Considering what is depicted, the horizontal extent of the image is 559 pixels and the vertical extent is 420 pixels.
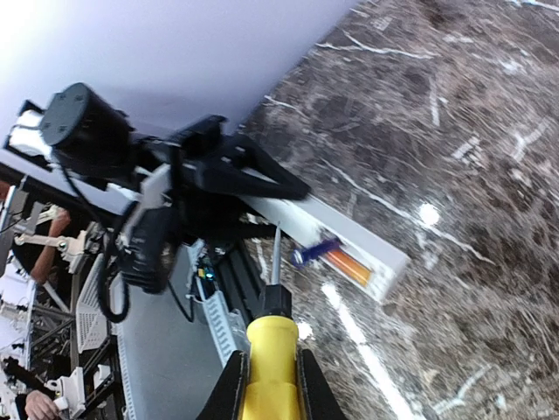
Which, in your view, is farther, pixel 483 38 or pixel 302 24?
pixel 302 24

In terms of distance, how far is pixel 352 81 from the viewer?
0.457 meters

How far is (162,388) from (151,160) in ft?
1.563

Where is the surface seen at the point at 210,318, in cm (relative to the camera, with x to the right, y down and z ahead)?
(-10.1, 17.8, 46.8)

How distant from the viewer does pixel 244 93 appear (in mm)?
626

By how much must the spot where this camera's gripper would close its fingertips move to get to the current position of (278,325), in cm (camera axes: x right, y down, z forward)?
(0.2, -1.3, 0.3)

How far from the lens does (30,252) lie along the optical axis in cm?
108.1

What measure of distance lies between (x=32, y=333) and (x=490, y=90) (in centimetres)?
364.1

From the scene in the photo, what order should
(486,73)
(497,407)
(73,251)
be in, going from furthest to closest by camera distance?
(73,251) → (486,73) → (497,407)

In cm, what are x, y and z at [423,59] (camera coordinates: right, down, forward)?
(23.0, -22.9, 37.3)

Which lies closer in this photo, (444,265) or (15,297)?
(444,265)

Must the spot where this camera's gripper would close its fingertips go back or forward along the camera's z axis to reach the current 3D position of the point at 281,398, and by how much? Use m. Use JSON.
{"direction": "back", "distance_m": 0.028}

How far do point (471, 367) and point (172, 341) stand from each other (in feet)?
1.621

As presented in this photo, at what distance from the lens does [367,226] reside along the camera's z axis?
348 mm

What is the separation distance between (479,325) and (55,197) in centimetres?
81.4

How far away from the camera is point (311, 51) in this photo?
0.574 metres

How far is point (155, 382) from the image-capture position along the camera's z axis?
0.506 m

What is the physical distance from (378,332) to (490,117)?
0.920 feet

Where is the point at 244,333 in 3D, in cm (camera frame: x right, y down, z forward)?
(-3.9, 17.7, 40.8)

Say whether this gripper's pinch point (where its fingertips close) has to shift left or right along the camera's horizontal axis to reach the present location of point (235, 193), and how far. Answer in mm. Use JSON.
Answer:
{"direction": "left", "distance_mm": 25}

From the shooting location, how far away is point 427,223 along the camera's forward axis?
29.7cm

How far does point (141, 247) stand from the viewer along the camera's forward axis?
0.518ft

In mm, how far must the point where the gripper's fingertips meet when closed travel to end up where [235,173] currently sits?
136

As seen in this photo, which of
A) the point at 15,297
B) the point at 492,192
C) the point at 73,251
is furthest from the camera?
the point at 15,297

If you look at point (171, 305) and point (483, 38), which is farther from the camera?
point (171, 305)

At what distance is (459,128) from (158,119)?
56.4 cm

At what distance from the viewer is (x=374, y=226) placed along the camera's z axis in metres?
0.342
